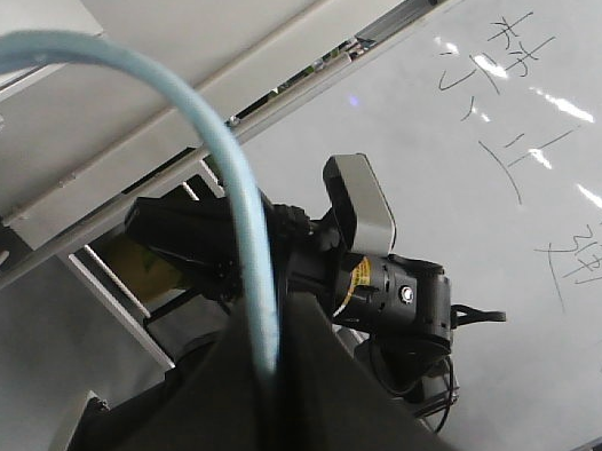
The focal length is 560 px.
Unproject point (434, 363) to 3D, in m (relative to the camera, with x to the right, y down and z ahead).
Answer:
(0.103, 0.107, 0.454)

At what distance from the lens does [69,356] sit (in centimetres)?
162.7

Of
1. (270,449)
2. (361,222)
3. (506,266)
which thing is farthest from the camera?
(506,266)

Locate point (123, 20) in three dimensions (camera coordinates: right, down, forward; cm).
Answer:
(-40.8, -47.1, 125.4)

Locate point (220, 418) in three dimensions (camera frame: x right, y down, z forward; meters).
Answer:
(-0.010, 0.025, 0.074)

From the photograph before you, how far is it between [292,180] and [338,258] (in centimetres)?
76.4

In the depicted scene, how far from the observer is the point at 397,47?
1031 mm

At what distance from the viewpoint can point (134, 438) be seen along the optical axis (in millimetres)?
69

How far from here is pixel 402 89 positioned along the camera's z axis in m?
1.064

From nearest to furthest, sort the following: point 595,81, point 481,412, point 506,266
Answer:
point 595,81 < point 506,266 < point 481,412

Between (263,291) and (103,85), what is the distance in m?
1.344

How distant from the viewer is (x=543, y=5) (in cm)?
100.9

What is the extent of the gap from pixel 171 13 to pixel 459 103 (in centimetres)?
67.1

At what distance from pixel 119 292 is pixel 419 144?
750mm

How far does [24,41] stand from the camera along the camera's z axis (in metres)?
0.079

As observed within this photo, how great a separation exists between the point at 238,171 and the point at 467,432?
1.436m

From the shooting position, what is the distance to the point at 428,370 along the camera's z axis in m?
0.461

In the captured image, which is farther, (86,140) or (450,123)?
(86,140)

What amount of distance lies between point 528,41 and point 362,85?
0.305 m

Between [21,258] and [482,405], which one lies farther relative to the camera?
[21,258]

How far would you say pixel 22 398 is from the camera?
1.389 m

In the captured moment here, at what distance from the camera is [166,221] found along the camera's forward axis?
35.1 centimetres
